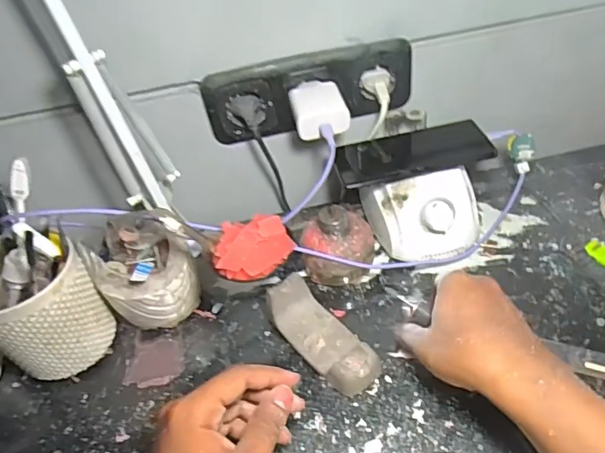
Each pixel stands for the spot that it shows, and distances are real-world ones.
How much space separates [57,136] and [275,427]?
374 mm

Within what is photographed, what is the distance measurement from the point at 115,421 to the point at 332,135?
12.77 inches

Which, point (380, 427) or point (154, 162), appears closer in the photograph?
point (380, 427)

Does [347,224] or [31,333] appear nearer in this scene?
[31,333]

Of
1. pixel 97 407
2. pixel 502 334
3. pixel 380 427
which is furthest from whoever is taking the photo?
pixel 97 407

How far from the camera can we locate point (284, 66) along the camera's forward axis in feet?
1.728

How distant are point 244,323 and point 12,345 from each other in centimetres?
19.3

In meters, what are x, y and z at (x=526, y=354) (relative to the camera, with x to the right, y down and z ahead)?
(0.151, 0.086, 0.325)

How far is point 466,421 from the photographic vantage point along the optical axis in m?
0.398

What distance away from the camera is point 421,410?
1.348ft

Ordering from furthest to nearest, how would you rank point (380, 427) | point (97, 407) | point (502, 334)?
point (97, 407), point (380, 427), point (502, 334)

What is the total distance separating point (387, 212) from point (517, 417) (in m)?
0.254

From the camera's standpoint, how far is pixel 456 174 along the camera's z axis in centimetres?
51.3

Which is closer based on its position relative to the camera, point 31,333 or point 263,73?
point 31,333

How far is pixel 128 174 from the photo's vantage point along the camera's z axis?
1.576ft

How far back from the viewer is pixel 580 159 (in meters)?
0.624

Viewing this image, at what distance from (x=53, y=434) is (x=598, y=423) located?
0.425m

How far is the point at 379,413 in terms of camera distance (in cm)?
41.4

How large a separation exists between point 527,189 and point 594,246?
4.63 inches

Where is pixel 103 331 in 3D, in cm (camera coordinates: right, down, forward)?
(-18.3, 9.9, 49.0)

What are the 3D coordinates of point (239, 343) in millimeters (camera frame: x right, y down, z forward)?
(-59, 113, 488)

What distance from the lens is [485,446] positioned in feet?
1.251

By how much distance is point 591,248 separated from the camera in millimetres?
496
